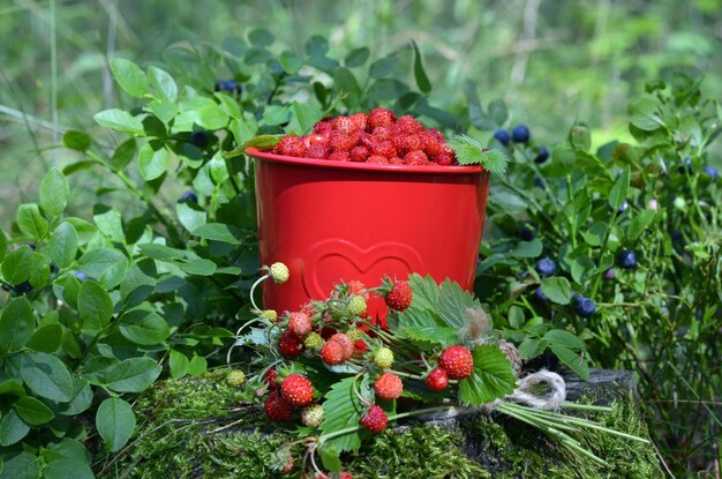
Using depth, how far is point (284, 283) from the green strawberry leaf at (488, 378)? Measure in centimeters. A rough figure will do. Best guess: 11cm.
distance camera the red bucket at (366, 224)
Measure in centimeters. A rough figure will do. Approximately 52cm.
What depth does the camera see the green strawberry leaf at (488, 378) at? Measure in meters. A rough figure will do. Somewhere near 0.49m.
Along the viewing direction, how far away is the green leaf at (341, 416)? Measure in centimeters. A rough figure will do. Around 49cm.
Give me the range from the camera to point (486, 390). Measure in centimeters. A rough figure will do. Roughly 49cm.
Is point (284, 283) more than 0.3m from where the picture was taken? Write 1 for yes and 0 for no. 1
